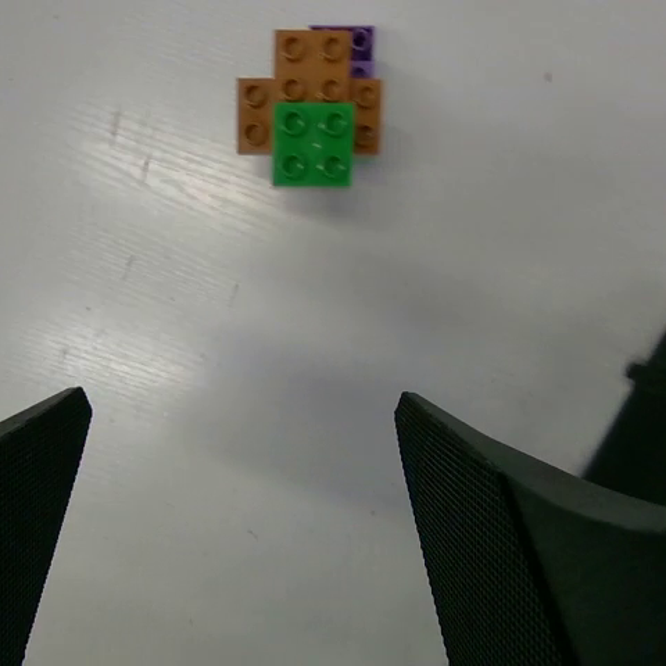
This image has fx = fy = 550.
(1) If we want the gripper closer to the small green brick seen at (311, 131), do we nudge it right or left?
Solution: right
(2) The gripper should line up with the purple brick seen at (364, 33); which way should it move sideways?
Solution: right
